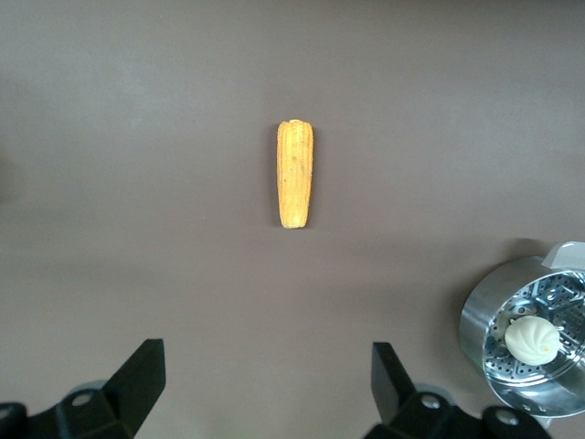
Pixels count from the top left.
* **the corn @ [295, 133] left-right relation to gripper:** right
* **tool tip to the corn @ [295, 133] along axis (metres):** 0.346
